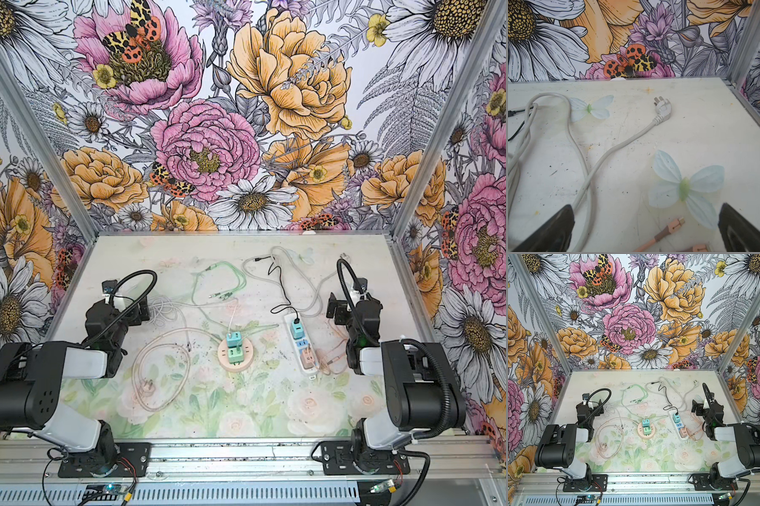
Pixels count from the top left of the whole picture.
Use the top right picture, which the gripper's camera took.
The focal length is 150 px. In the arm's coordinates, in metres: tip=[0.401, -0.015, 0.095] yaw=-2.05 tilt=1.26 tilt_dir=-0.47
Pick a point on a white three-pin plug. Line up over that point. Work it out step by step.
White three-pin plug: at (661, 107)
Going straight down, the gripper lands at: (646, 243)
Error right in the image ≈ 0.031 m
Error up in the image ≈ 0.195 m
Image right, in the arm's axes = (cos(yaw), sin(yaw)) = (cos(-2.05), sin(-2.05)) = (-0.461, -0.887)
Image up, in the arm's axes = (-sin(yaw), cos(yaw)) = (0.887, -0.461)
Move = error right × image right + error up × image up = 0.031 × (-0.461, -0.887) + 0.195 × (0.887, -0.461) = (0.159, -0.117) m
New position = tip + move = (0.401, -0.015) + (0.159, -0.117) = (0.560, -0.132) m
Distance to move = √(0.159² + (-0.117)²) = 0.197 m
Lined up before moving (within 0.02 m)? 0.197 ≥ 0.02, so no
